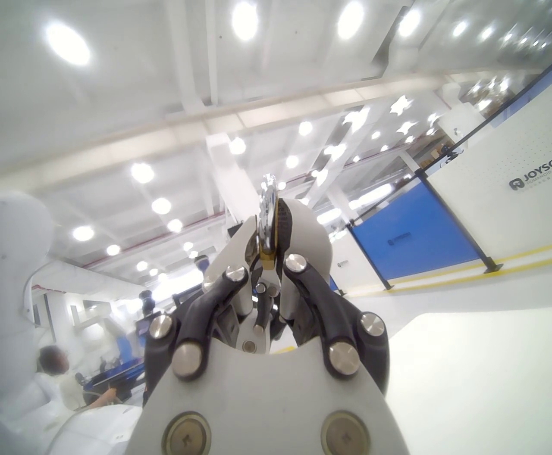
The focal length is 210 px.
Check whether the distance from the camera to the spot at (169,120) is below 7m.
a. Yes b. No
a
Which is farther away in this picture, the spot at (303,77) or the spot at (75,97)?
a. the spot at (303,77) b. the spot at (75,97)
a
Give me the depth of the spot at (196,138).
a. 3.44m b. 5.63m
a
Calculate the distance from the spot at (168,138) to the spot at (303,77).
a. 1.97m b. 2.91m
b
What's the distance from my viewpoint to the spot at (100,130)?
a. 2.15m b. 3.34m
b
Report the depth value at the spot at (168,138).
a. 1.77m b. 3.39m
b
